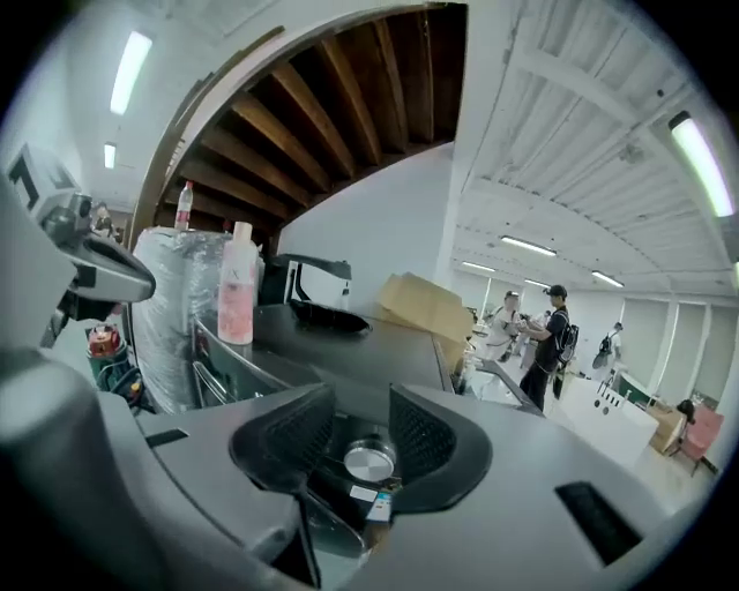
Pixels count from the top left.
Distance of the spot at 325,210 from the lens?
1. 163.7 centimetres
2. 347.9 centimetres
1
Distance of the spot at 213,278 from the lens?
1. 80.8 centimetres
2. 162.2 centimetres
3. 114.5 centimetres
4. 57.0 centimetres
4
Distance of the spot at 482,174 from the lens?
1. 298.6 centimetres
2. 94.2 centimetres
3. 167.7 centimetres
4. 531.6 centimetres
3
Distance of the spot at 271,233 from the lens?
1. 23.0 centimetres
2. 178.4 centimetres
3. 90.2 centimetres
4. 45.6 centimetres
2
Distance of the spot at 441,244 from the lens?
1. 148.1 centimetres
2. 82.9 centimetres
1
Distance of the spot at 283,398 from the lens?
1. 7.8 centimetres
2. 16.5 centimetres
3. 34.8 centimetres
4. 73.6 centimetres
1
